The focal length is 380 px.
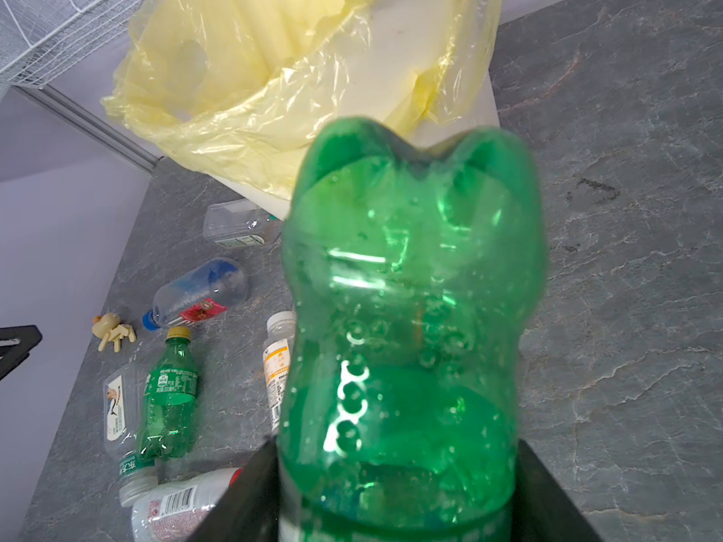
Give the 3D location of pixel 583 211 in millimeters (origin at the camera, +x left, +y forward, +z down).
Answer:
(-232, 376, -58)

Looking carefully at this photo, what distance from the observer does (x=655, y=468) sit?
0.286 metres

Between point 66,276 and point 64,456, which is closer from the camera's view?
point 64,456

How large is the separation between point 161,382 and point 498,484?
55.1cm

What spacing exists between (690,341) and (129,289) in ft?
2.819

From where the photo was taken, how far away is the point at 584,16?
45.5 cm

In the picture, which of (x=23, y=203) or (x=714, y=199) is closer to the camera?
(x=714, y=199)

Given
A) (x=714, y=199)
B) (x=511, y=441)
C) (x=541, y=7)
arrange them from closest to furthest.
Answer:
(x=511, y=441)
(x=714, y=199)
(x=541, y=7)

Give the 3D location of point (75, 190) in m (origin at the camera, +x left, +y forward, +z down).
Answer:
(0.582, 0.826, -0.158)

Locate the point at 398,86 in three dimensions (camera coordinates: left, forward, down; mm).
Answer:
(-21, 202, -95)

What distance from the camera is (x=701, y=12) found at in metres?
0.380

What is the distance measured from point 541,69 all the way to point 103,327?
0.794 metres

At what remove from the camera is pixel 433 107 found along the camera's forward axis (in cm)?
22.1

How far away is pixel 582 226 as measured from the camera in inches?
14.68

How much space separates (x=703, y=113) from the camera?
34.6 cm

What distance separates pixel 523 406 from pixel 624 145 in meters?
0.275

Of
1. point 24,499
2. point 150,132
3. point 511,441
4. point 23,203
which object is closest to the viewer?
point 511,441

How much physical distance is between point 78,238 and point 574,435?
0.918 m

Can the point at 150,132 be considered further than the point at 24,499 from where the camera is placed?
No

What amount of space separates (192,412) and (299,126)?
49.0 cm

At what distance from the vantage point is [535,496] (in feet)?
0.241

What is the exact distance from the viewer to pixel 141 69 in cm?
30.1

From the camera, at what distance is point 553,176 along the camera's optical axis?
0.405m
